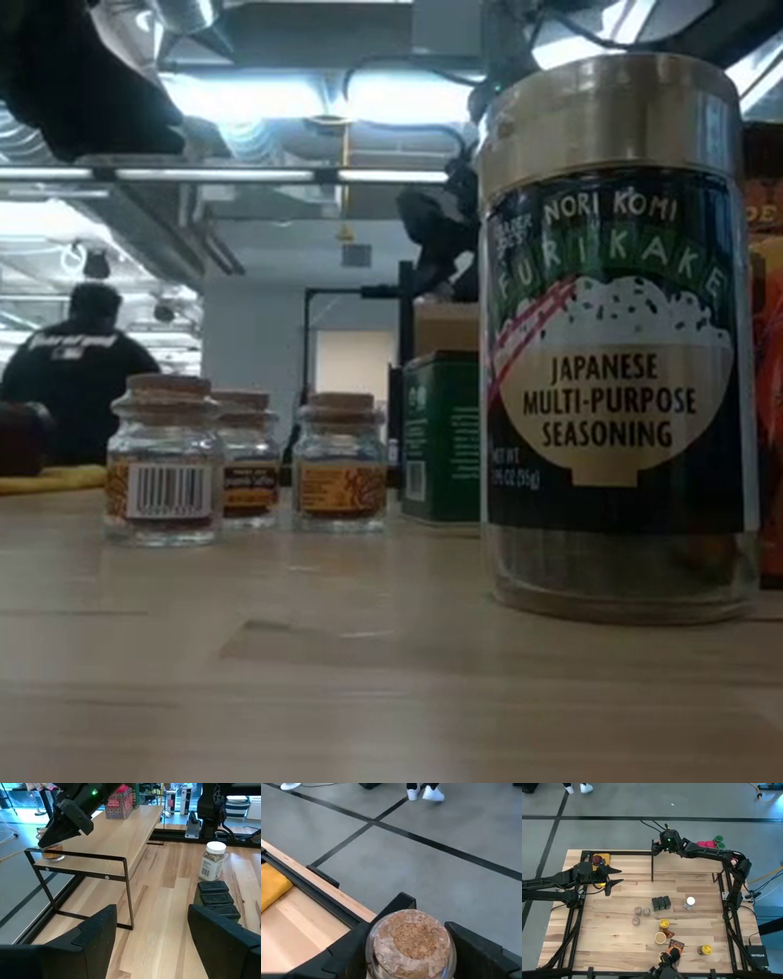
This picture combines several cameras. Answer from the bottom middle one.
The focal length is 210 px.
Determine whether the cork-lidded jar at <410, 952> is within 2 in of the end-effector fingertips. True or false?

true

